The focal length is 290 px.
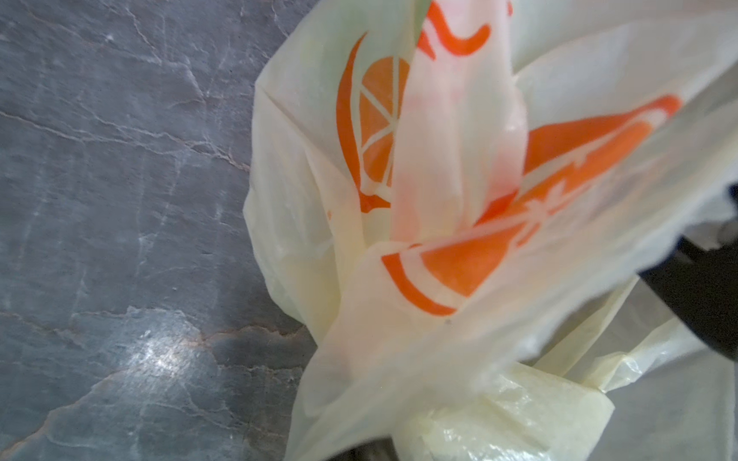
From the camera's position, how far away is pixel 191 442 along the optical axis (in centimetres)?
10.6

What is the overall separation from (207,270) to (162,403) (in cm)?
4.8

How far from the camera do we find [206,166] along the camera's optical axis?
0.363ft

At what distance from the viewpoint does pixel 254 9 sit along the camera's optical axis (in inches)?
4.71

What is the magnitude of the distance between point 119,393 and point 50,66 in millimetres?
111

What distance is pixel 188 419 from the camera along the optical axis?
10.6 centimetres

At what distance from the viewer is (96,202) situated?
0.098 m

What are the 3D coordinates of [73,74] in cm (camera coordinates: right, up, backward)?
(-10.6, 5.2, -9.7)

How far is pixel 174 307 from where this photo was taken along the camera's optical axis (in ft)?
0.345

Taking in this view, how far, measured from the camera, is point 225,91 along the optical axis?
114 mm

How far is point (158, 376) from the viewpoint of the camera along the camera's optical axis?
0.103 metres

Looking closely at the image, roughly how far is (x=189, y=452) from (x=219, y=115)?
0.403 feet

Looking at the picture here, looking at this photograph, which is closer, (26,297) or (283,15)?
(26,297)

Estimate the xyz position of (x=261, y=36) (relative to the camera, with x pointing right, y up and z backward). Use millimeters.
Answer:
(-46, 77, -120)

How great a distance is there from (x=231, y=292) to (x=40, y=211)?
6.8 centimetres

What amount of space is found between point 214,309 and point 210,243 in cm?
2.4

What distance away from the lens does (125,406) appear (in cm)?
9.9

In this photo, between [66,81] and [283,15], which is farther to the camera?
[283,15]

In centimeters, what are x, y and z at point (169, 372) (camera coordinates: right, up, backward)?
(-7.5, -5.0, -10.4)

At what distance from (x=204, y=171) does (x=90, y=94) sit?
4.5cm
